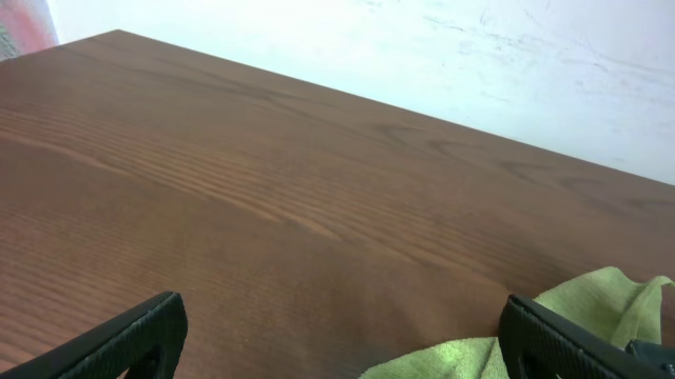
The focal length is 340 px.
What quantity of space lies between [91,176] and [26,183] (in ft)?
0.159

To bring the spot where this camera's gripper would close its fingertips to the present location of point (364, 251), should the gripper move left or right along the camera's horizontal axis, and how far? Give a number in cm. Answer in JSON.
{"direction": "right", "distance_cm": 2.4}

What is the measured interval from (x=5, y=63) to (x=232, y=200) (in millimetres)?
411

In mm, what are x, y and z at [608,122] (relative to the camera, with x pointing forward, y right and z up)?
(562, 444, 113)

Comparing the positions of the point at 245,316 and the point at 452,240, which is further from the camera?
the point at 452,240

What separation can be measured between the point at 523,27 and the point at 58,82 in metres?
0.669

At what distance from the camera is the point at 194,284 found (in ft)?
0.864

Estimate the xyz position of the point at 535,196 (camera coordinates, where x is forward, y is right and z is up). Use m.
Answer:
(0.462, 0.265, -0.008)

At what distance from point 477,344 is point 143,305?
0.255m

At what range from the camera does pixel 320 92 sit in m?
0.590

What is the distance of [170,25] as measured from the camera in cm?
66.3

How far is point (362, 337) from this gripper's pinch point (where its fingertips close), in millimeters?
180

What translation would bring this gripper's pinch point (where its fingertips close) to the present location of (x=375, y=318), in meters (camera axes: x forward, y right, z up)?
(0.175, 0.029, -0.068)

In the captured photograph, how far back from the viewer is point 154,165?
36.1 centimetres

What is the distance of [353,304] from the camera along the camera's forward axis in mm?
277

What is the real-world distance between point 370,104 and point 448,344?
16.80 inches

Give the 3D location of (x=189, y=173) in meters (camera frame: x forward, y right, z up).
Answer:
(0.363, -0.160, 0.018)

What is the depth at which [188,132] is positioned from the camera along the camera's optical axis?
1.378ft

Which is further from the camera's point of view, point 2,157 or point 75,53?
point 75,53

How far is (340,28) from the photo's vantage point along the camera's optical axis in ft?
1.941

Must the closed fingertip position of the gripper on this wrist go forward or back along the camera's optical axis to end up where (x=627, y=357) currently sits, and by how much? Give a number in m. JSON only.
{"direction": "back", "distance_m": 0.034}

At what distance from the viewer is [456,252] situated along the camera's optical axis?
34.7 centimetres

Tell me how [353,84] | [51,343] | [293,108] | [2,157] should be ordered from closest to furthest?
[51,343] < [2,157] < [293,108] < [353,84]

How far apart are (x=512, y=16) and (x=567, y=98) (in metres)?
0.165

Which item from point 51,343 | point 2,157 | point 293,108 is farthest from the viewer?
point 293,108

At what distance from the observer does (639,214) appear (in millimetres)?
479
